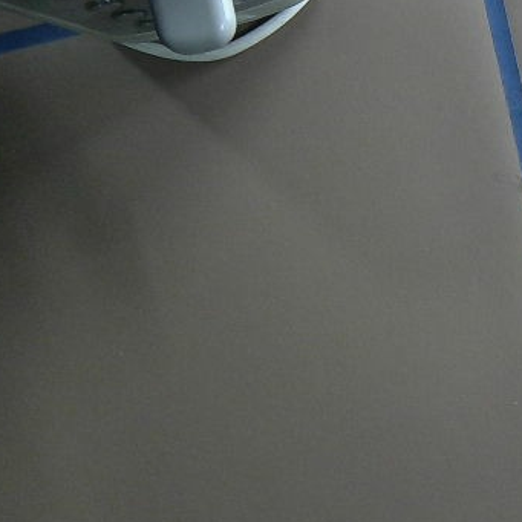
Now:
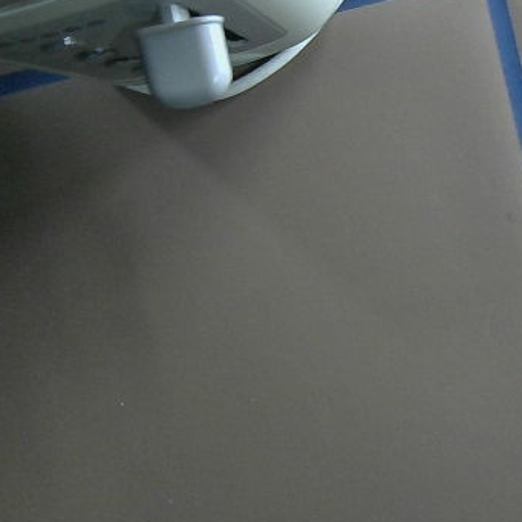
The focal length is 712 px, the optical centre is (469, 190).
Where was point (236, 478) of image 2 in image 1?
[230, 426]
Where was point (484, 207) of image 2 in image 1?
[472, 167]
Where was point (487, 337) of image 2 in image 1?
[473, 292]
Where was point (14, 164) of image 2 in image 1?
[15, 120]
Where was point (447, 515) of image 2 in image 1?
[433, 462]
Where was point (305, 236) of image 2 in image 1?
[299, 193]
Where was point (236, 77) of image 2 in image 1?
[237, 35]
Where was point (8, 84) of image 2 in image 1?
[9, 42]
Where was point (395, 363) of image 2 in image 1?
[385, 316]
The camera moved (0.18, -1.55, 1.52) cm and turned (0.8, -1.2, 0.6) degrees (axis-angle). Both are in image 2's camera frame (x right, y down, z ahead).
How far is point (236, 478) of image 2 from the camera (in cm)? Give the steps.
In image 1: (230, 426)
Lens distortion: small
Without the rotation = (230, 426) rotated by (-0.8, 1.2, -0.6) degrees = (248, 438)
Disparity in y = 438 - 478 = -40 px
Pixels from centre = 438 - 190 = 248 px
Depth = (focal length · move down - pixels from centre · move ahead) / disparity = (712 · (-1.55) - 248 · 1.52) / (-40) = (-1103.6 - 376.96) / (-40) = -1480.56 / (-40) = 37.0 cm
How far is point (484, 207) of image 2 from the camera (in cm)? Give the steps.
In image 1: (472, 167)
Lens distortion: small
Without the rotation = (472, 167) rotated by (-0.8, 1.2, -0.6) degrees = (487, 177)
Disparity in y = 177 - 207 = -30 px
Pixels from centre = 177 - 190 = -13 px
Depth = (focal length · move down - pixels from centre · move ahead) / disparity = (712 · (-1.55) - (-13) · 1.52) / (-30) = (-1103.6 - (-19.76)) / (-30) = -1083.84 / (-30) = 36.1 cm
